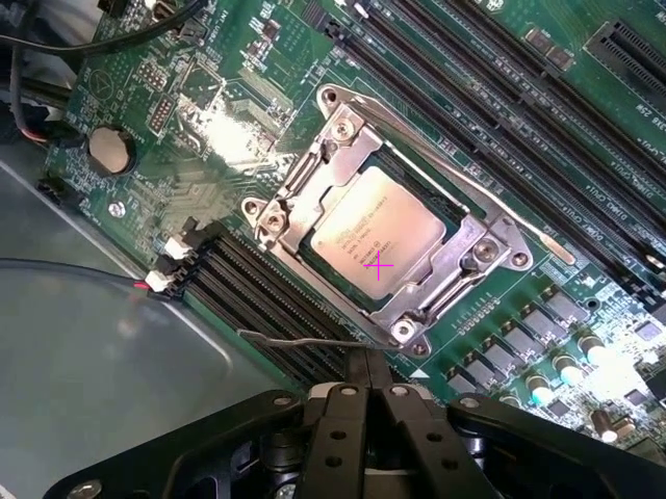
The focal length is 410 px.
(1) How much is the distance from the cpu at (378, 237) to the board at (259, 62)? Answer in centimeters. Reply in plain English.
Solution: Straight-line distance, the cpu at (378, 237) to the board at (259, 62): 8 cm.
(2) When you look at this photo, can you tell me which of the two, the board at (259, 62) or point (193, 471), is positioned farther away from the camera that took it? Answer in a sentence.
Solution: Measured from the camera, the farther of the board at (259, 62) and point (193, 471) is the board at (259, 62).
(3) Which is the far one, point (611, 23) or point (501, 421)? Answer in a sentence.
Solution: Between point (611, 23) and point (501, 421), the object deeper in the scene is point (611, 23).
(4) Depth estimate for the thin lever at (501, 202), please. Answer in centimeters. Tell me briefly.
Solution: The thin lever at (501, 202) sits 15 cm from the camera.
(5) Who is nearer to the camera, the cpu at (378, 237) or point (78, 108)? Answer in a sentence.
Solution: Between the cpu at (378, 237) and point (78, 108), the one that comes first in depth is the cpu at (378, 237).
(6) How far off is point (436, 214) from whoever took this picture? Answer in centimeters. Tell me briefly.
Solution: The range from the camera to point (436, 214) is 16 cm.
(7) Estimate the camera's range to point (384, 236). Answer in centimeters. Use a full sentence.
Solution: The distance from the camera to point (384, 236) comes out to 16 cm.
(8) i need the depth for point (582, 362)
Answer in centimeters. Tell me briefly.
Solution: Along the camera's viewing axis, point (582, 362) is 16 cm out.
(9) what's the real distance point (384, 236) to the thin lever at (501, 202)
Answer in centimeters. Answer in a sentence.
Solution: A string stretched from point (384, 236) to the thin lever at (501, 202) would measure 4 cm.
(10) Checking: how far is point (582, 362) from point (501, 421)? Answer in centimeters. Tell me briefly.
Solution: Point (582, 362) and point (501, 421) sit about 9 cm from each other.
